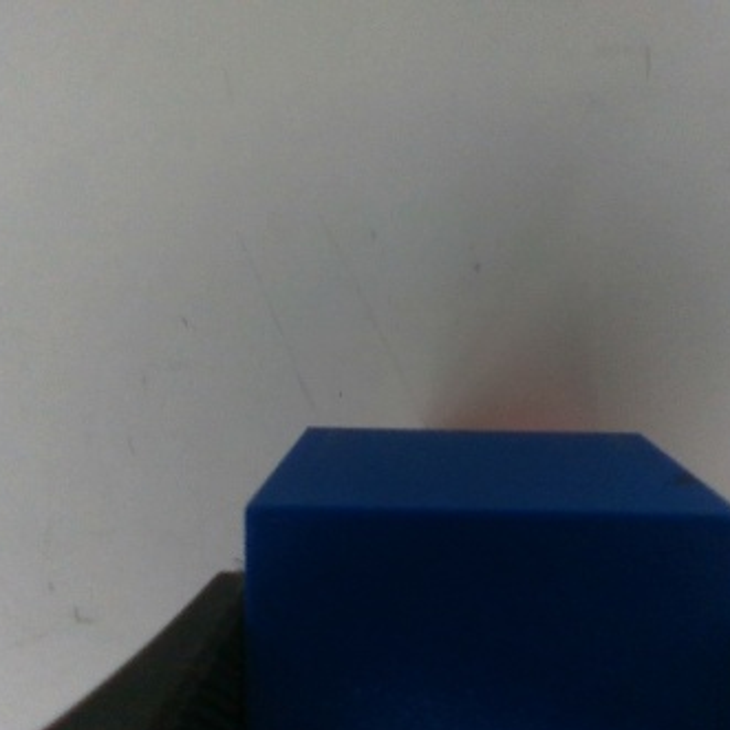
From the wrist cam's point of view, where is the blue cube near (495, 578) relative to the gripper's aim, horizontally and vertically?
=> right: 0.002 m and up: 0.013 m
